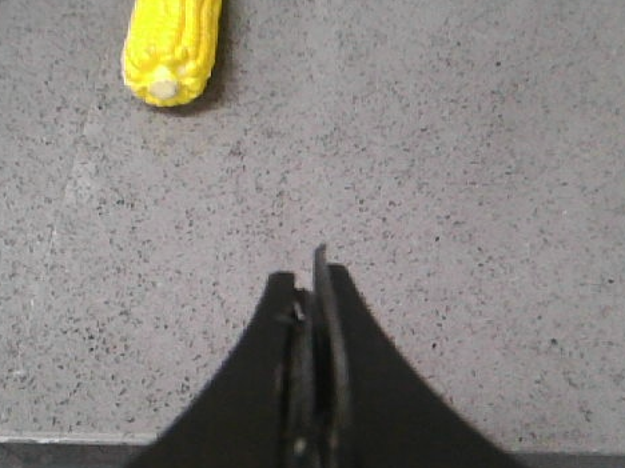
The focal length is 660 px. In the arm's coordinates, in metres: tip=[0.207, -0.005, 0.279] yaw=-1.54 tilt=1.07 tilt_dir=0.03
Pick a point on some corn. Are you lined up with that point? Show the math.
Corn: at (175, 3)
Spot straight below the gripper: below the image
Offset right in the image ≈ -0.070 m
Offset up in the image ≈ 0.233 m
Image right, in the arm's axes = (cos(yaw), sin(yaw)) = (cos(-1.54), sin(-1.54)) = (0.031, -1.000)
Image up, in the arm's axes = (-sin(yaw), cos(yaw)) = (1.000, 0.031)
Move = offset right × image right + offset up × image up = -0.070 × (0.031, -1.000) + 0.233 × (1.000, 0.031) = (0.231, 0.077) m
Goal = tip + move = (0.207, -0.005) + (0.231, 0.077) = (0.438, 0.072) m
Length of the move = √(0.231² + 0.077²) = 0.243 m
Lined up (within 0.02 m)? 0.243 ≥ 0.02, so no
